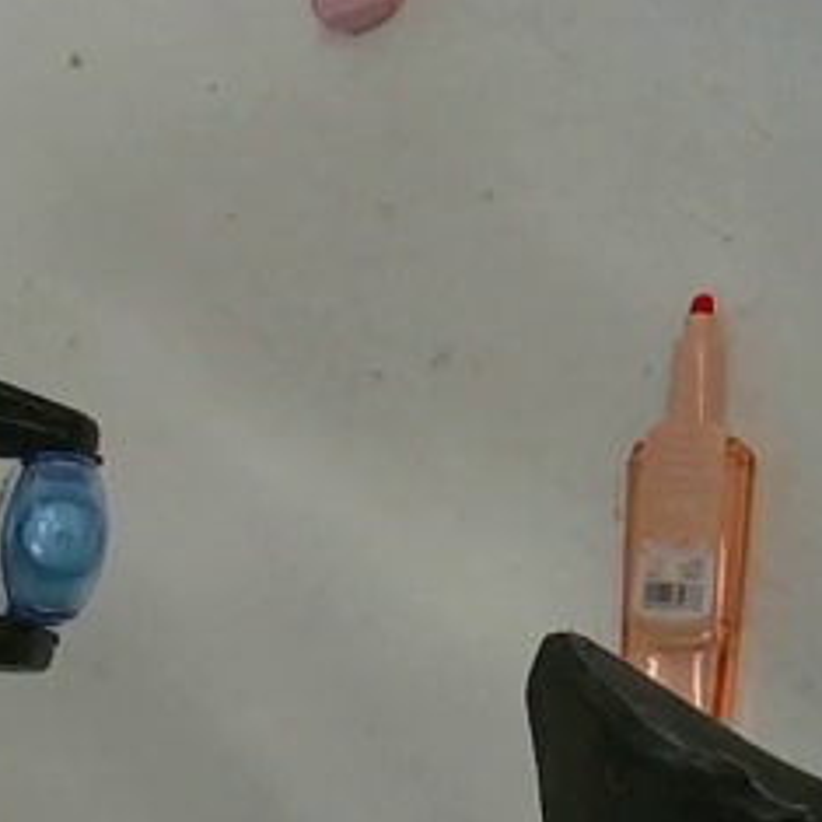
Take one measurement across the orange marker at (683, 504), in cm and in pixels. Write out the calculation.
True size ≈ 2.6 cm
Opposite edges: (629, 500), (751, 510)
Size in pixels = sqrt((751 - 629)^2 + (510 - 500)^2) = 122 px
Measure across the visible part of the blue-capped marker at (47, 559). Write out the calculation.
True size ≈ 2.1 cm
Opposite edges: (47, 456), (47, 624)
Size in pixels = 624 - 456 = 168 px
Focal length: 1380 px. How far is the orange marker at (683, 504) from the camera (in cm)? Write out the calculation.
Distance = focal length * true size / size in pixels = 1380 * 2.6 / 122 = 29.4 cm
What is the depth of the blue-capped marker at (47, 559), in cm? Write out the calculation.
Distance = focal length * true size / size in pixels = 1380 * 2.1 / 168 = 17.2 cm
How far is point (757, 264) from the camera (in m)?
0.309
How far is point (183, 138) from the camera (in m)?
0.436
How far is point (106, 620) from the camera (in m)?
0.419
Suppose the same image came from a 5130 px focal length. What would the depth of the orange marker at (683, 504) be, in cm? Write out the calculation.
Distance = focal length * true size / size in pixels = 5130 * 2.6 / 122 = 109.3 cm
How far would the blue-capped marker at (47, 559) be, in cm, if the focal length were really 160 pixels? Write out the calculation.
Distance = focal length * true size / size in pixels = 160 * 2.1 / 168 = 2.0 cm
